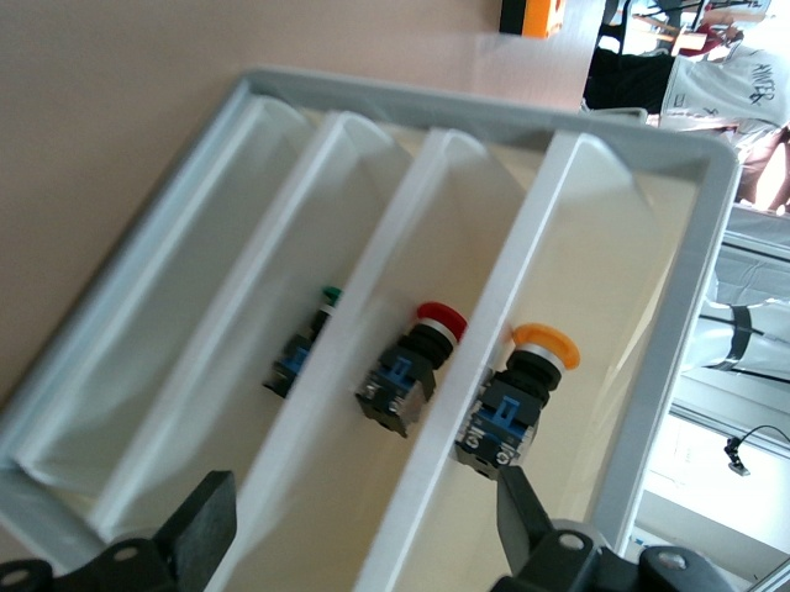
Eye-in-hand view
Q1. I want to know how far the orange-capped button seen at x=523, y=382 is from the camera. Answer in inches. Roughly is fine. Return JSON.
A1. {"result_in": 8}

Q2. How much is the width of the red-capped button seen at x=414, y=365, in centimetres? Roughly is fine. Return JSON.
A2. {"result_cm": 3}

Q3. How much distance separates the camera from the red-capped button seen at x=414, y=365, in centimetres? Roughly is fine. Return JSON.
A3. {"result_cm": 23}

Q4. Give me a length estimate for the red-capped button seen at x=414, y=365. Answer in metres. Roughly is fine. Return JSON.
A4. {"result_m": 0.07}

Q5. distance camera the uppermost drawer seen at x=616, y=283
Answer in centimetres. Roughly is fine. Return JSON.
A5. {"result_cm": 26}

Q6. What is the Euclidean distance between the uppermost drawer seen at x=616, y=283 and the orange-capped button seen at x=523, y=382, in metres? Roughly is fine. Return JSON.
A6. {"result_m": 0.09}

